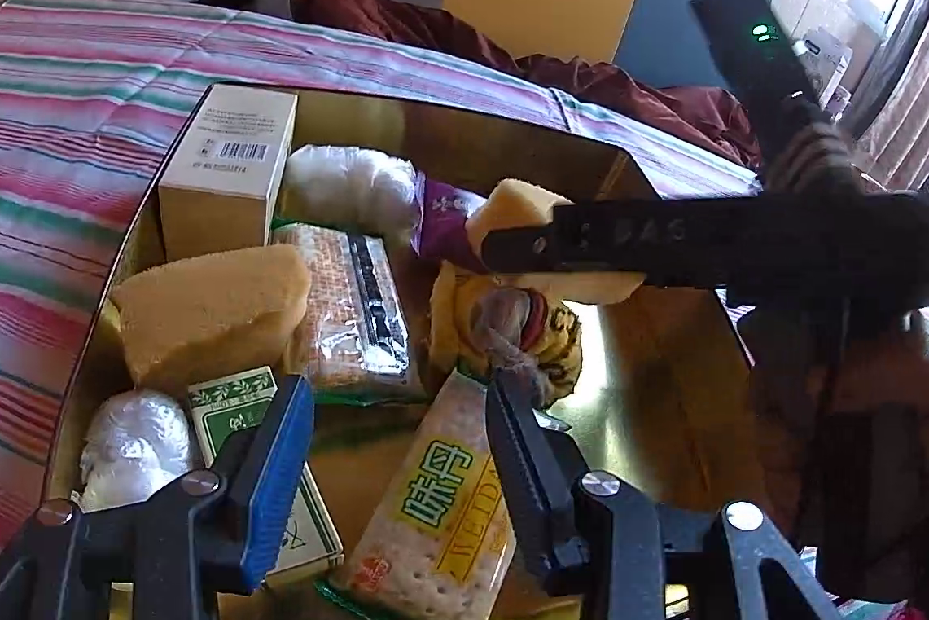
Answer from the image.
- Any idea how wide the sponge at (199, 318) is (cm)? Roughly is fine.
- Approximately 4cm
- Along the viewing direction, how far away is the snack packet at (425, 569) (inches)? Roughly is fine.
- Approximately 5in
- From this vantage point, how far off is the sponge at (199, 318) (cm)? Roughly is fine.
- Approximately 15cm
